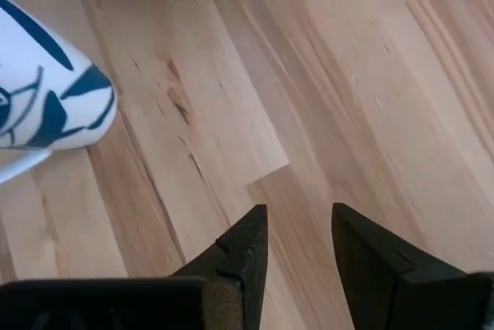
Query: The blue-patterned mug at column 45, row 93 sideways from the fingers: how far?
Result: 13.1 cm to the left to line up with the blue-patterned mug at column 45, row 93.
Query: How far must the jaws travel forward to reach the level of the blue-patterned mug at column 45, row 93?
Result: Something like 6.2 cm.
